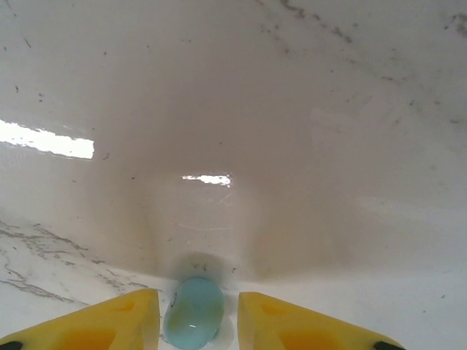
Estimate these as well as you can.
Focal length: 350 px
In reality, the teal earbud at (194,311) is 1.5 centimeters wide.
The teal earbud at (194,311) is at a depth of 9.3 centimeters.
